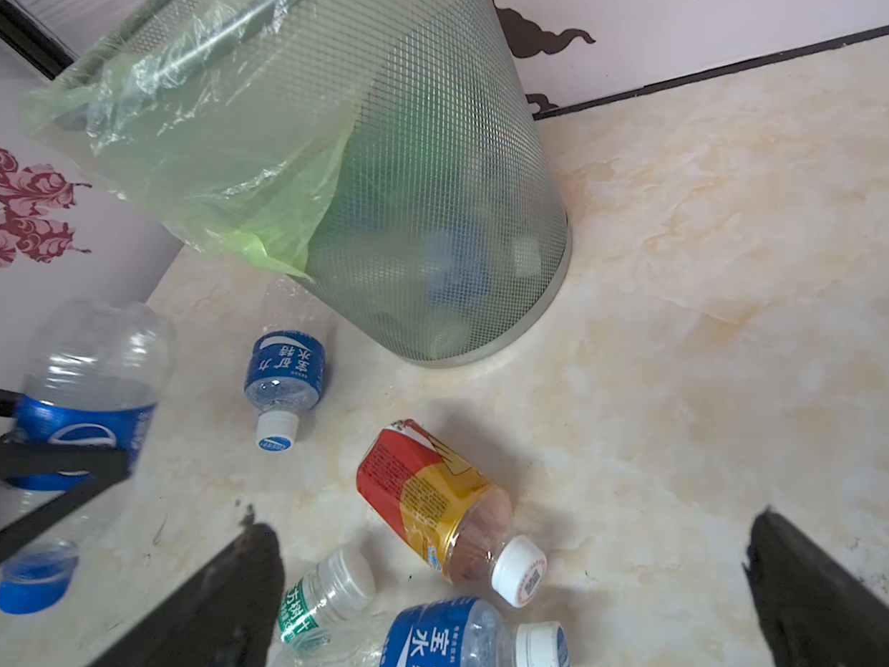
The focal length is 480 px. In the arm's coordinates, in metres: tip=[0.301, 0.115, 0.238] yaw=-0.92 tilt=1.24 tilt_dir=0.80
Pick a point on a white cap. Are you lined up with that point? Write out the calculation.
White cap: pixel (521, 565)
Where the gripper would land if lowered vertically: (680, 664)
Error right in the image ~ -0.070 m
Error up in the image ~ 0.039 m
Image right, in the arm's axes = (cos(yaw), sin(yaw)) = (cos(-0.92), sin(-0.92)) = (0.606, -0.796)
Image up, in the arm's axes = (-sin(yaw), cos(yaw)) = (0.796, 0.606)
Move = error right * image right + error up * image up = -0.070 * (0.606, -0.796) + 0.039 * (0.796, 0.606) = (-0.011, 0.079) m
Goal = tip + move = (0.301, 0.115) + (-0.011, 0.079) = (0.290, 0.194) m
Length of the move = sqrt((-0.011)**2 + 0.079**2) = 0.080 m
Lined up (within 0.02 m)? 0.080 >= 0.02, so no
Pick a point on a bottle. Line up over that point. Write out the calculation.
Bottle: pixel (440, 502)
Where the gripper would land if lowered vertically: (680, 664)
Error right in the image ~ -0.114 m
Error up in the image ~ 0.070 m
Image right, in the arm's axes = (cos(yaw), sin(yaw)) = (cos(-0.92), sin(-0.92)) = (0.606, -0.796)
Image up, in the arm's axes = (-sin(yaw), cos(yaw)) = (0.796, 0.606)
Move = error right * image right + error up * image up = -0.114 * (0.606, -0.796) + 0.070 * (0.796, 0.606) = (-0.013, 0.133) m
Goal = tip + move = (0.301, 0.115) + (-0.013, 0.133) = (0.288, 0.248) m
Length of the move = sqrt((-0.013)**2 + 0.133**2) = 0.134 m
Lined up to begin with (within 0.02 m)? 0.134 >= 0.02, so no
